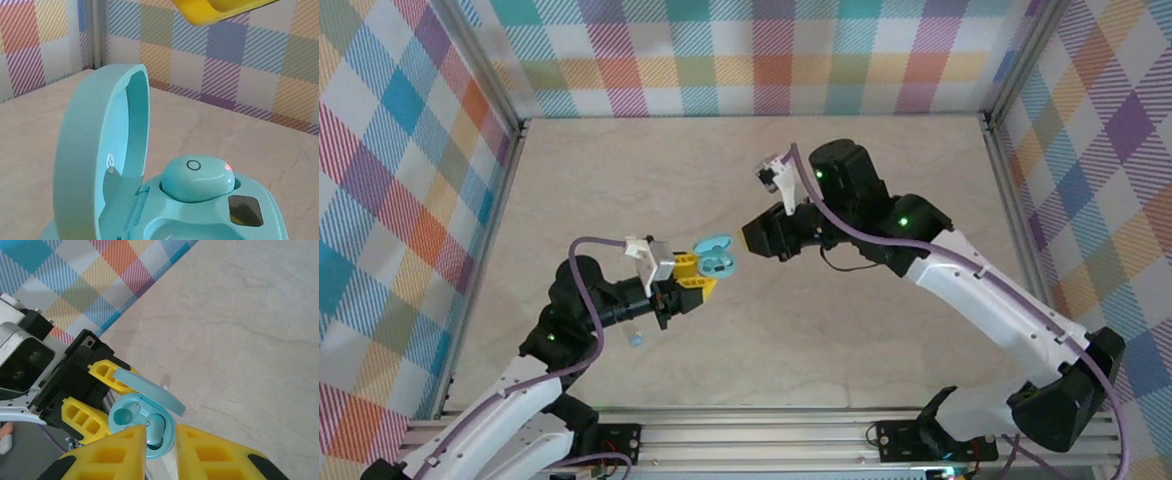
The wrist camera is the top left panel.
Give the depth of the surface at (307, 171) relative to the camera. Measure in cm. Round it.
56
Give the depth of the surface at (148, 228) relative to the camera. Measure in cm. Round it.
8
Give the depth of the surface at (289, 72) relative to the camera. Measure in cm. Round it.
74
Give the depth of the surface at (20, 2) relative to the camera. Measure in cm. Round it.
74
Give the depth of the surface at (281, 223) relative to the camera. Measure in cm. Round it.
9
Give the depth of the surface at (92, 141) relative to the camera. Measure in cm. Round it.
6
